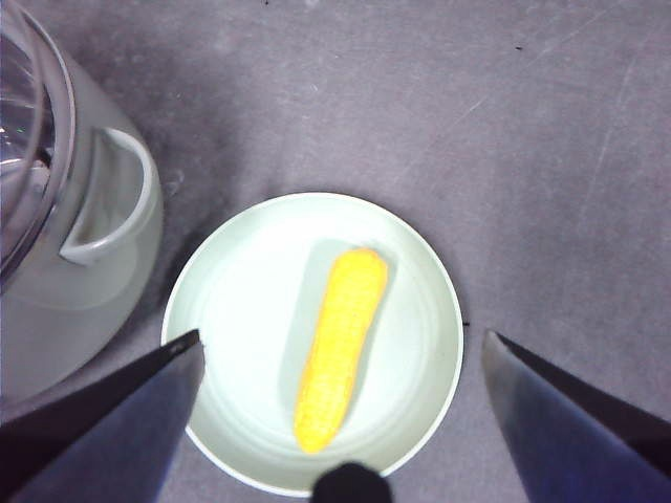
Relative to the camera, the spot at pixel <568, 452> sits at a depth of 0.086 m.
The vector from the spot at pixel <333, 102> to the spot at pixel <568, 452> has a length of 0.356 m.
The z-distance from the camera to the spot at pixel <149, 345> is 0.341 m.
The spot at pixel <306, 245> is at a depth of 0.354 m.
The spot at pixel <314, 343> and the plate located at <241, 315> sit about 0.067 m from each other.
